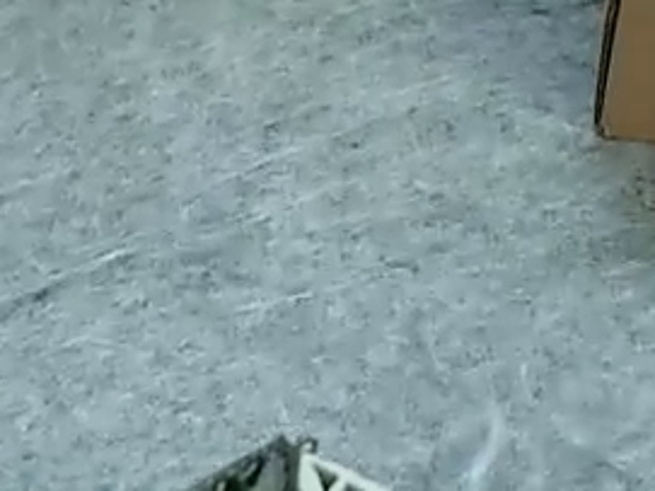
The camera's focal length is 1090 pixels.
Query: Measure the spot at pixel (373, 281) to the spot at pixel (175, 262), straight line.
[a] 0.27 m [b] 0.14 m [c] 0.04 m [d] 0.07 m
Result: c
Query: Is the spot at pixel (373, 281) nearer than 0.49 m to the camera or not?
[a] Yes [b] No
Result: a
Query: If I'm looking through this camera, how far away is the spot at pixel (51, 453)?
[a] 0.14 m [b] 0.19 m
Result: b
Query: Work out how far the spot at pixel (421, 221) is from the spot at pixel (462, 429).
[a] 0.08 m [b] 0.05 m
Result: b
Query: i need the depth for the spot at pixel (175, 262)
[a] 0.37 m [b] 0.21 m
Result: b
